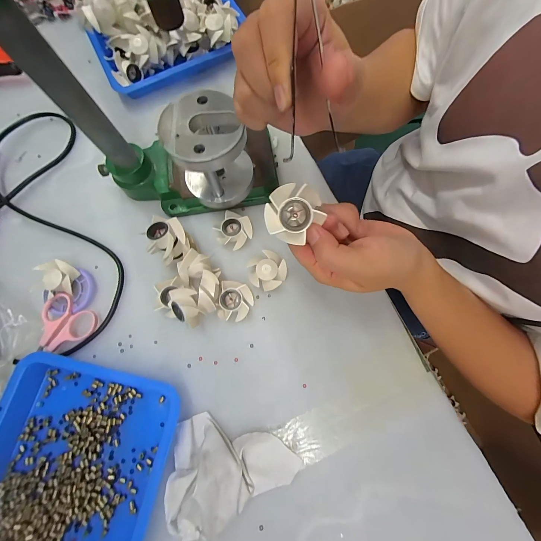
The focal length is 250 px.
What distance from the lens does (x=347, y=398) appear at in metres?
0.26

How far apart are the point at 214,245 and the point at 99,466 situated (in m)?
0.25

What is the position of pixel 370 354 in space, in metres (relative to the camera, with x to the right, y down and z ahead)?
(0.110, 0.092, 0.278)

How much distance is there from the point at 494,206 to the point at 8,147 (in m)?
0.58

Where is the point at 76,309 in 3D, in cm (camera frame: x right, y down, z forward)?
(-22.0, 4.4, 28.8)

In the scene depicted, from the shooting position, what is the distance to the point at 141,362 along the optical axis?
0.28 meters

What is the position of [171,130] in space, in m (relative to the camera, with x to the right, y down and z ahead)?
(-0.087, -0.123, 0.223)

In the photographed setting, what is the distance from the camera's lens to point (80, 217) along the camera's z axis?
1.085 feet

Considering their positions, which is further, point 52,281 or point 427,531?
point 52,281

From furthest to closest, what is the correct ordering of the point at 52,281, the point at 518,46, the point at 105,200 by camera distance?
the point at 105,200 > the point at 52,281 > the point at 518,46

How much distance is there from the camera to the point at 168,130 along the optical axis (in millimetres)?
223

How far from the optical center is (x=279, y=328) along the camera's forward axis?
0.932 feet

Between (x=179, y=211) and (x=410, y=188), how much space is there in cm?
29.8

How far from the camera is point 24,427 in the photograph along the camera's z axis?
25.6 centimetres

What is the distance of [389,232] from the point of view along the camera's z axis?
0.731 ft

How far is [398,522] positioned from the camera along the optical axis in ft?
0.75

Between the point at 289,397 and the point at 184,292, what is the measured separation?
15.3 cm

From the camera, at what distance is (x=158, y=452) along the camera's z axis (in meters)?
0.25

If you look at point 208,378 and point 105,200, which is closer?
point 208,378

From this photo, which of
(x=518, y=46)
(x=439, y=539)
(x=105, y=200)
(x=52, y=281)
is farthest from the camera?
(x=105, y=200)

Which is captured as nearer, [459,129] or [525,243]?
[525,243]

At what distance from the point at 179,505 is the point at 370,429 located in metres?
0.19

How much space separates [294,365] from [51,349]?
0.857 feet
